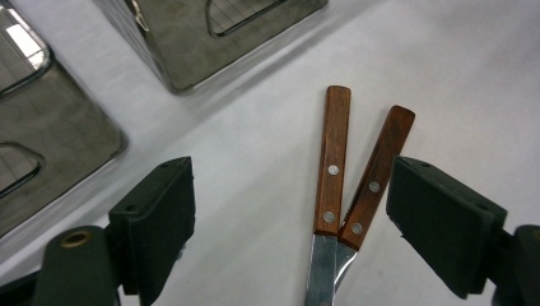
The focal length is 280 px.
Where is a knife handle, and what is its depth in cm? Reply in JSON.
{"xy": [338, 93], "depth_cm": 18.1}
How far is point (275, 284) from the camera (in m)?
0.146
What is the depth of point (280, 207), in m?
0.161
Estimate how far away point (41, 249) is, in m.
0.145
